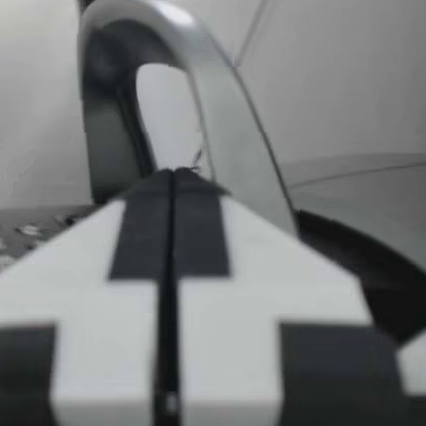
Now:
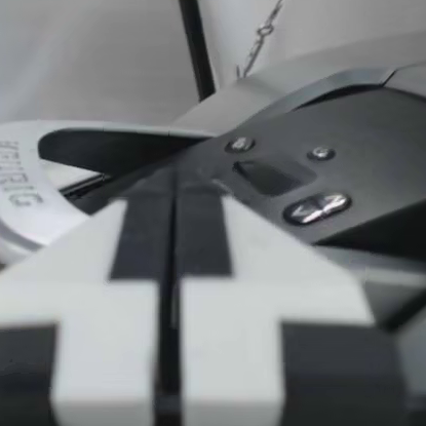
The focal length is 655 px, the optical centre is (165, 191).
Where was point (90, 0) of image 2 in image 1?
[14, 143]
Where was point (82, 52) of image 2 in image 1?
[5, 195]
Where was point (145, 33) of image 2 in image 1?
[68, 176]
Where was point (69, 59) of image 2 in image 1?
out of view
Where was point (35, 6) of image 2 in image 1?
out of view
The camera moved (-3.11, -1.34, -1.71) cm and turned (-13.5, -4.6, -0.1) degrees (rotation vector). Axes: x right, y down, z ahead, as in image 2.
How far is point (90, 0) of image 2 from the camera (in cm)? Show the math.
Same point in image 1: (14, 143)
Lens distortion: small
Corrected for the turn = (14, 143) rotated by (13.5, 4.6, 0.1) degrees = (63, -16)
Parallax in x = 63 - 90 = -27 px
Pixels from centre = 63 - 165 = -102 px
Depth = (focal length * move right - pixels from centre * move ahead) / parallax = (655 * (-3.11) - (-102) * (-1.71)) / (-27) = (-2037.05 - 174.42) / (-27) = -2211.47 / (-27) = 81.9 cm
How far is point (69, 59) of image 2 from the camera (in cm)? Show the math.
Same point in image 1: out of view, so can't triangulate
Depth by eye: about 87.2 cm
